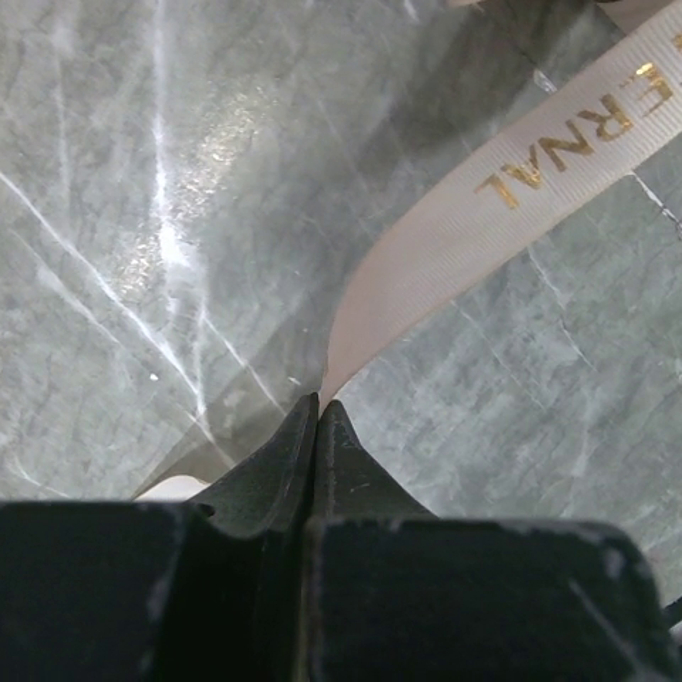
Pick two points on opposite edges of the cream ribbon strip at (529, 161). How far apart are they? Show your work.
Actual size ≈ 2.5 cm
Edge pixels: (506, 130), (570, 213)
Size in the image = √((570 - 506)² + (213 - 130)²) = 105 px
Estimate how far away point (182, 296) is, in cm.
18.6
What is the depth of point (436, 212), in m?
0.136
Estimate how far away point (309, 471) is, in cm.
9.7
